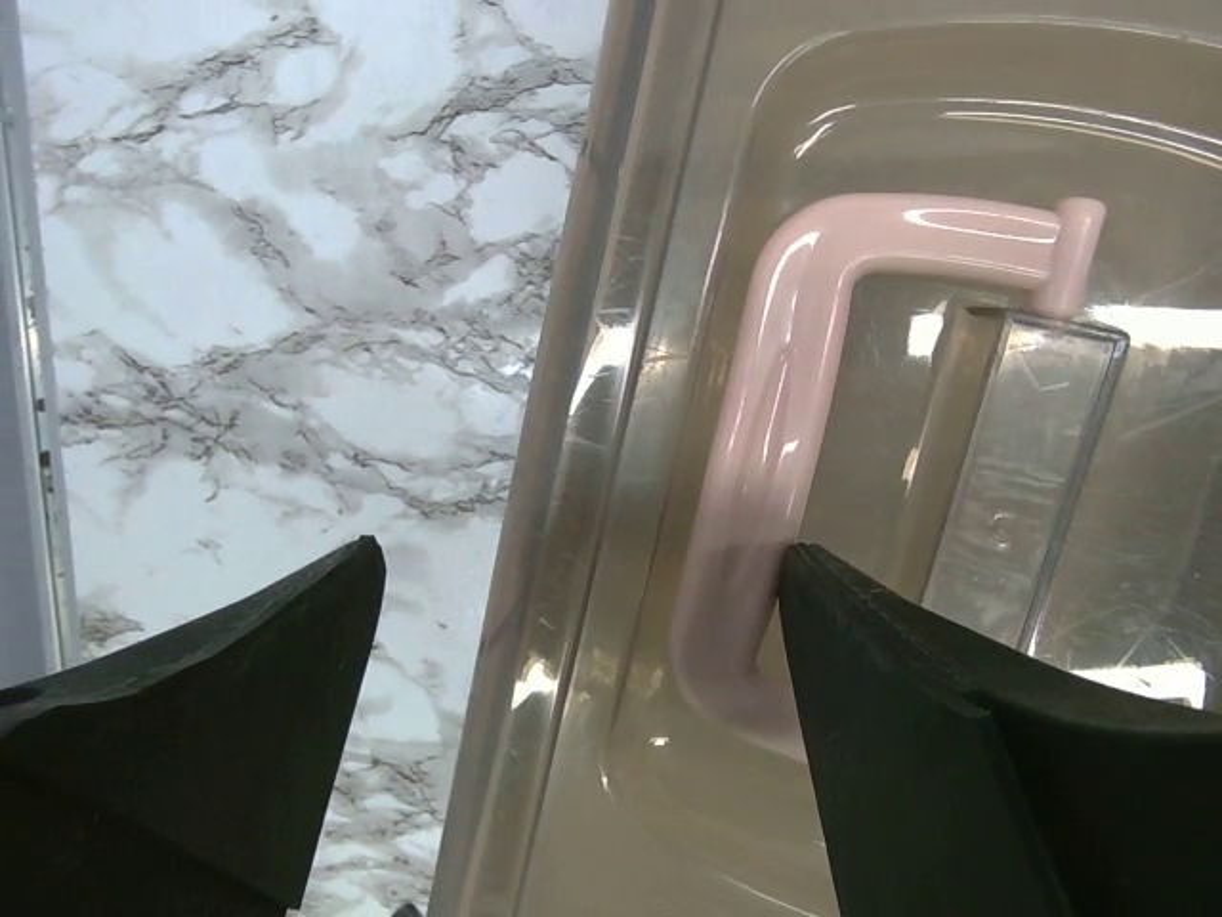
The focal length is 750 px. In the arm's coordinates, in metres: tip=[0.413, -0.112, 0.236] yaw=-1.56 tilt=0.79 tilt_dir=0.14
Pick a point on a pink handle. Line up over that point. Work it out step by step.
Pink handle: at (850, 237)
Where the gripper would land: (589, 554)
Gap right in the image ≈ 0.051 m
Gap up in the image ≈ 0.061 m
Image right, in the arm's axes = (cos(yaw), sin(yaw)) = (cos(-1.56), sin(-1.56)) = (0.011, -1.000)
Image up, in the arm's axes = (-sin(yaw), cos(yaw)) = (1.000, 0.011)
Move = gap right × image right + gap up × image up = 0.051 × (0.011, -1.000) + 0.061 × (1.000, 0.011) = (0.062, -0.050) m
Goal = tip + move = (0.413, -0.112) + (0.062, -0.050) = (0.475, -0.162) m
Length of the move = √(0.062² + (-0.050)²) = 0.080 m
Lined up before the move (within 0.02 m)? 0.080 ≥ 0.02, so no
